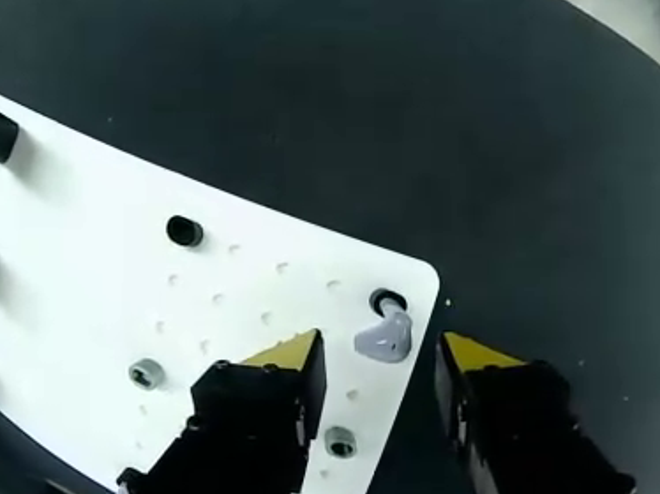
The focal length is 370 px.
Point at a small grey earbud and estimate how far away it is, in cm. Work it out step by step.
Pixel: (385, 336)
Edge pixels: (373, 324), (408, 352)
Size in the image = sqrt((408 - 373)^2 + (352 - 324)^2) = 45 px
Real size: about 1.3 cm
Depth = focal length * real size / size in the image = 370 * 1.3 / 45 = 10.7 cm
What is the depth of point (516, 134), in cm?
17.3
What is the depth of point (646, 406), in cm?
16.4
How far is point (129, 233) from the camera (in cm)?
12.4
